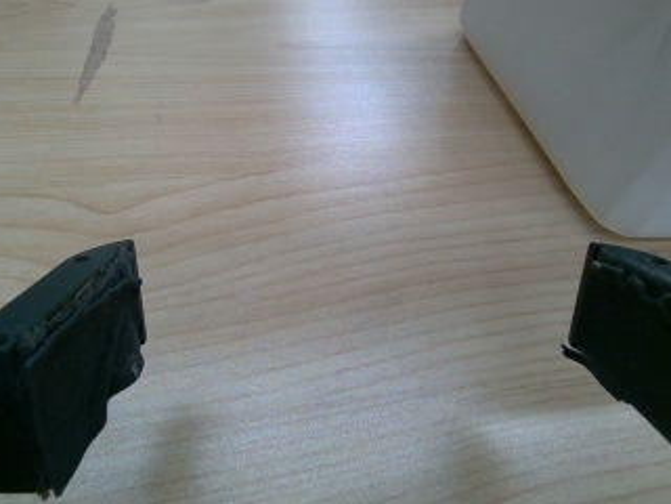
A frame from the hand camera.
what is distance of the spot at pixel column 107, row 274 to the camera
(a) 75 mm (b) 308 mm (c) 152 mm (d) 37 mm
(a) 75 mm
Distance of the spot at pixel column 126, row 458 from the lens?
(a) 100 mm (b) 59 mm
(a) 100 mm
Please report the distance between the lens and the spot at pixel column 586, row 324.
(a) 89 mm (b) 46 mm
(a) 89 mm
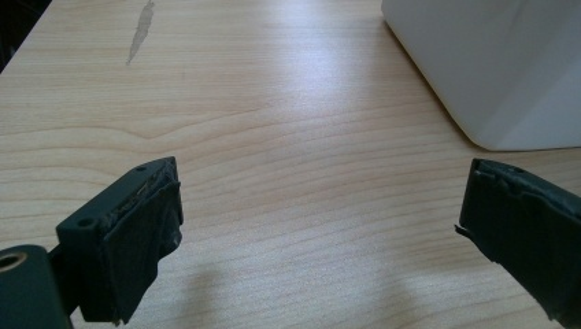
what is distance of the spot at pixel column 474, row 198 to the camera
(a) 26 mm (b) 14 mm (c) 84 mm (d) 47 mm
(c) 84 mm
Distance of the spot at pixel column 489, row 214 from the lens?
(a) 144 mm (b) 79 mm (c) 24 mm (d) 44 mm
(b) 79 mm
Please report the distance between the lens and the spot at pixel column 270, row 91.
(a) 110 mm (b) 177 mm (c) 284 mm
(b) 177 mm
